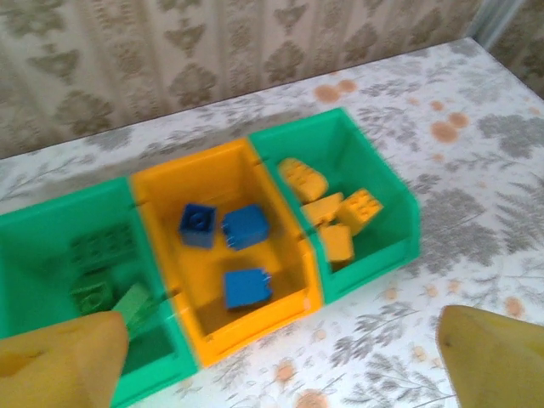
Suppose the yellow brick at x=358, y=210 gets nudged to the right in the picture; would it end up more centred? Return JSON. Answer: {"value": "no"}
If the yellow brick at x=358, y=210 were slid straight up to the top edge of the photo, would it still be in the right half? Return JSON. Answer: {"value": "yes"}
